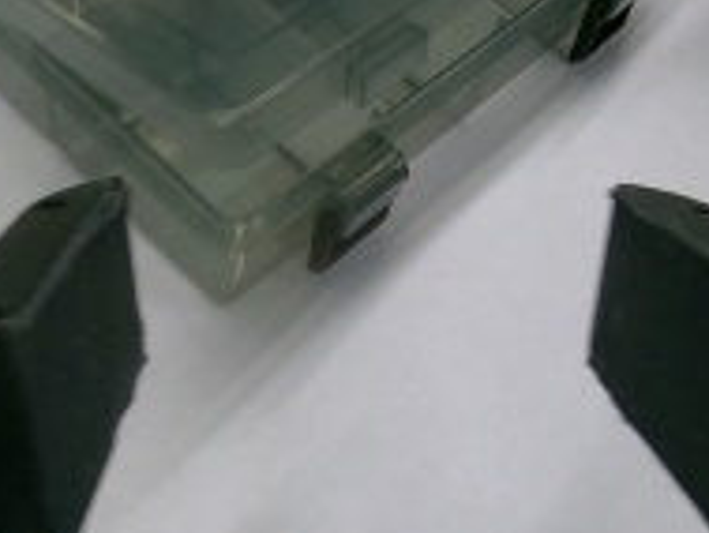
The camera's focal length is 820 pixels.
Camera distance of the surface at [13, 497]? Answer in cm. 8.0 cm
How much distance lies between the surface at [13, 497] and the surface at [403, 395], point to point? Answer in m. 0.127 m
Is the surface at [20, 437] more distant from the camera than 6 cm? Yes
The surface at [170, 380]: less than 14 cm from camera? No
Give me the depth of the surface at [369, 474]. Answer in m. 0.186 m
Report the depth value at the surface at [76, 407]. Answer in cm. 8.8 cm
